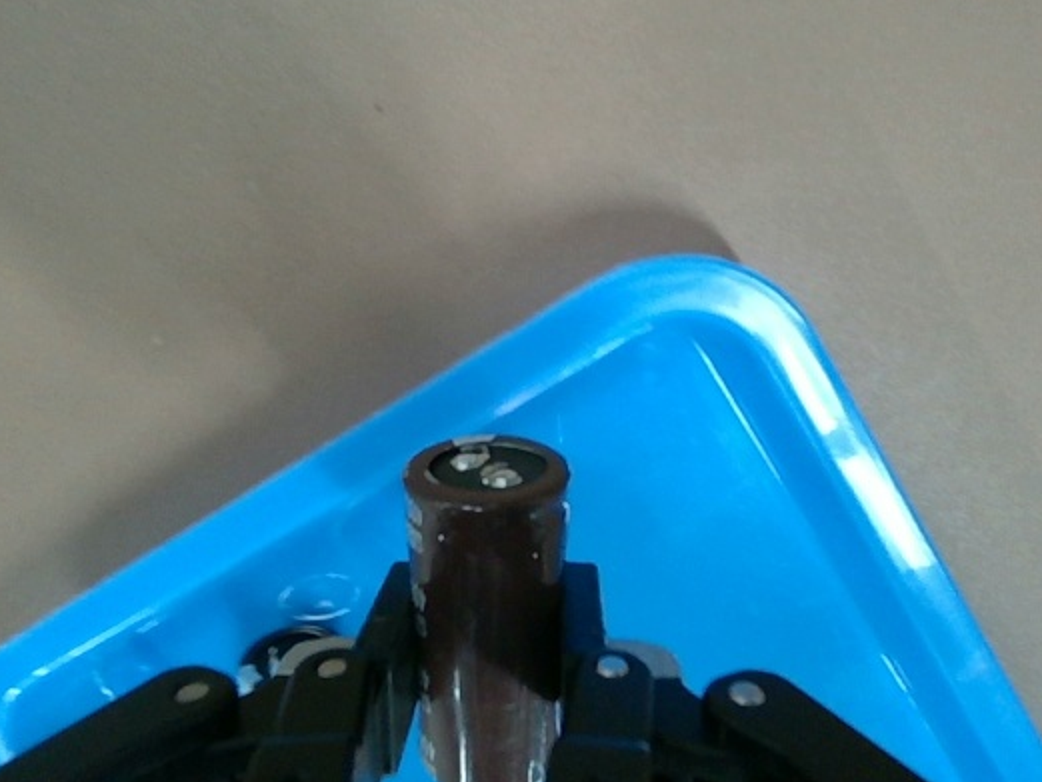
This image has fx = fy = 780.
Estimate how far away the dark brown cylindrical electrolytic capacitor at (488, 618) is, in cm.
14.4
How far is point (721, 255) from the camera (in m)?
0.21
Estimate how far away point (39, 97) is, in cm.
19.8
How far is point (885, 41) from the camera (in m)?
0.19
